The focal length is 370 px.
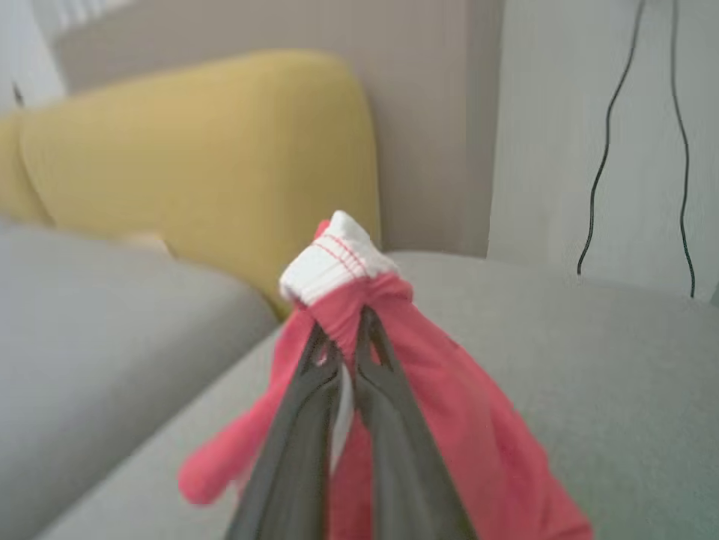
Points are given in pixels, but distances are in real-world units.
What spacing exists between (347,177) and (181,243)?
15.24 inches

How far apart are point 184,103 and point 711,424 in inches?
31.80

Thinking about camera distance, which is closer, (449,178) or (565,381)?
(565,381)

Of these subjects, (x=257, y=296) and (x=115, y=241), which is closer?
(x=257, y=296)

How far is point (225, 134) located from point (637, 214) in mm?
868

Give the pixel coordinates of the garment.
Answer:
[458,428]

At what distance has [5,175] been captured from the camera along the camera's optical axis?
122.3 cm

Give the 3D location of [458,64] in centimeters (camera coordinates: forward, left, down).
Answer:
(66.0, -17.5, -36.2)

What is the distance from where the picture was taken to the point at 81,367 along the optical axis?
46.5 centimetres

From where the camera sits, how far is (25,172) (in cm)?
113.0

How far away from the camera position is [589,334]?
1.300 feet

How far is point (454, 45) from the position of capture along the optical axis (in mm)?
649

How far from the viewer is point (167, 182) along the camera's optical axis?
0.715 metres

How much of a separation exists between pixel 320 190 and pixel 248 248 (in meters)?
0.170

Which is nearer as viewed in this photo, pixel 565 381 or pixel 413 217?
pixel 565 381

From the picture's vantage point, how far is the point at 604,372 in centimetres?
34.7

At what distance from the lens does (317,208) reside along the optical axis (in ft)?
2.123

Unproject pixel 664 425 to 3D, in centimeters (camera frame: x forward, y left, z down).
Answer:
(29.2, -25.0, 12.7)
